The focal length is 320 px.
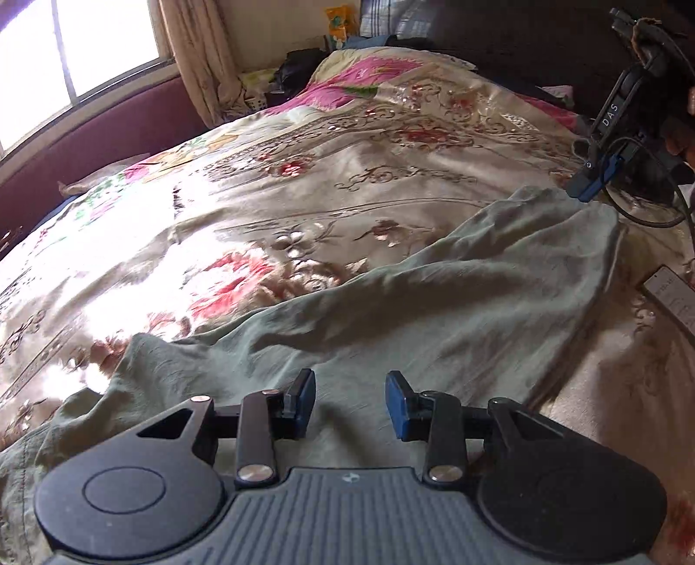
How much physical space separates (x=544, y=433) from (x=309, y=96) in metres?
1.00

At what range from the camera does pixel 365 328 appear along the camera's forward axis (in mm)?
226

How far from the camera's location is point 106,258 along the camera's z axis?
14.65 inches

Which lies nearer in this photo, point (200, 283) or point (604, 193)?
point (200, 283)

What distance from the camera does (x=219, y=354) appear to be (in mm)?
221

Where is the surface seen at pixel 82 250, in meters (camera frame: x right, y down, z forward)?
(-0.473, -0.090, 0.422)

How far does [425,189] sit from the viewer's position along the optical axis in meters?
0.41

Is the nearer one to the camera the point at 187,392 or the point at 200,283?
the point at 187,392

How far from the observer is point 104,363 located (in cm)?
24.2

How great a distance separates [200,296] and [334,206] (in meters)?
0.20

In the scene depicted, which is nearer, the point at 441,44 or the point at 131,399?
the point at 131,399

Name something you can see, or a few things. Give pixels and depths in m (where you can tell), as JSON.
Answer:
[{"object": "window", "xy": [65, 57]}, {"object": "pink quilt", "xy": [348, 83], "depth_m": 0.776}, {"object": "black cable", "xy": [643, 217]}, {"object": "floral bedspread", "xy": [304, 183], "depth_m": 0.456}]

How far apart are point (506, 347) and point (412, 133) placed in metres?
0.51

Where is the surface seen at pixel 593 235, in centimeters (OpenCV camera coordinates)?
(26.4, -7.1, 27.4)

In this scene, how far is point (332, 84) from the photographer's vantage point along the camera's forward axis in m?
0.81

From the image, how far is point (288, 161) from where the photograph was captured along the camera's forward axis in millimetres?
524

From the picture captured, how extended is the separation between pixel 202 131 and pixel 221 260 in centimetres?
176.9

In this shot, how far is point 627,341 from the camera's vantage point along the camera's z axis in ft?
0.60
